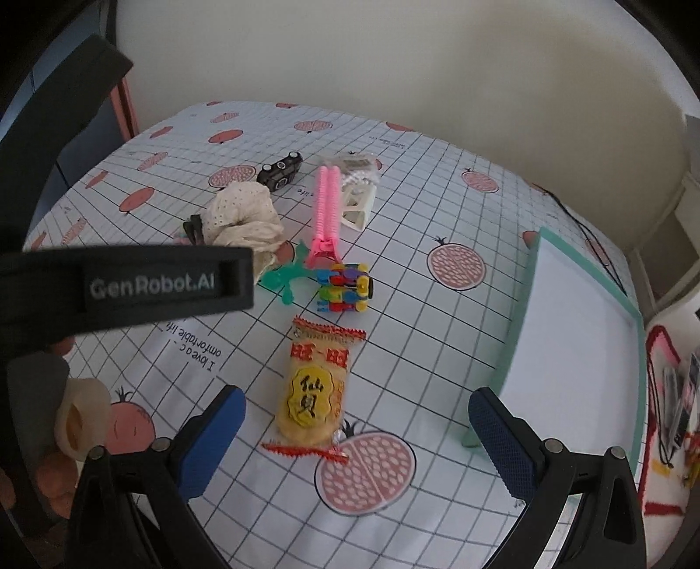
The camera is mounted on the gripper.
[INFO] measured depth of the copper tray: not found
[INFO] more remote of the surface at (413, 296) and the yellow snack packet: the surface at (413, 296)
[INFO] lens-to-teal tray distance: 9.1 inches
[INFO] the small black toy car depth from viewpoint: 11.4 inches
